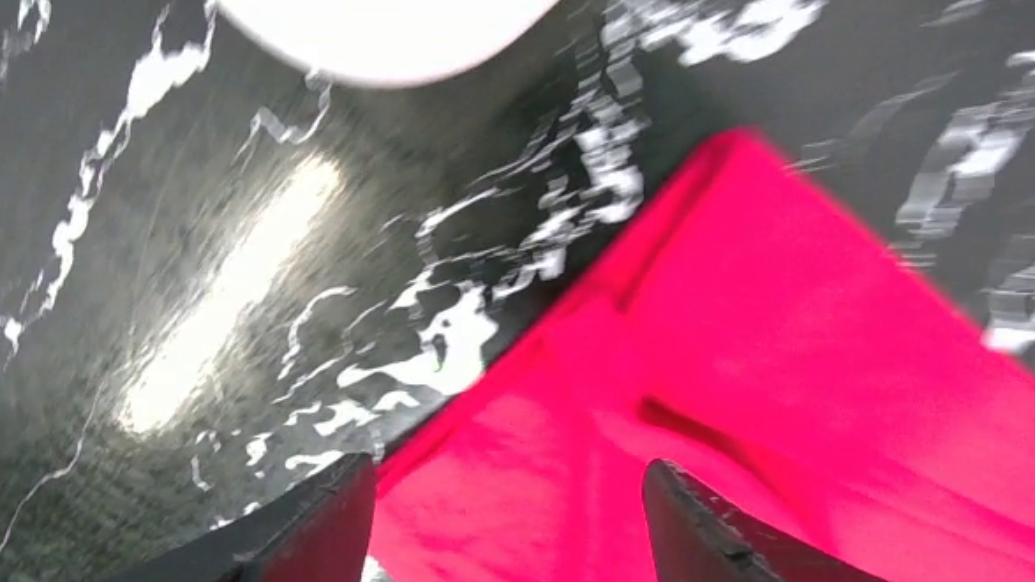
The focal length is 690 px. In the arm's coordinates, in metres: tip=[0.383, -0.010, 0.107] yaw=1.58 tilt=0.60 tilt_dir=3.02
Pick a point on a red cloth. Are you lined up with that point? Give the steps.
Red cloth: pixel (748, 341)
Going straight down, the gripper lands at: (487, 369)
Error right in the image ≈ 0.094 m
Error up in the image ≈ 0.010 m
Image right, in the arm's axes = (cos(yaw), sin(yaw)) = (cos(1.58), sin(1.58)) = (-0.009, 1.000)
Image up, in the arm's axes = (-sin(yaw), cos(yaw)) = (-1.000, -0.009)
Move = error right × image right + error up × image up = 0.094 × (-0.009, 1.000) + 0.010 × (-1.000, -0.009) = (-0.011, 0.094) m
New position = tip + move = (0.383, -0.010) + (-0.011, 0.094) = (0.372, 0.084) m
Distance to move = √((-0.011)² + 0.094²) = 0.095 m
Lined up (within 0.02 m)? 0.095 ≥ 0.02, so no
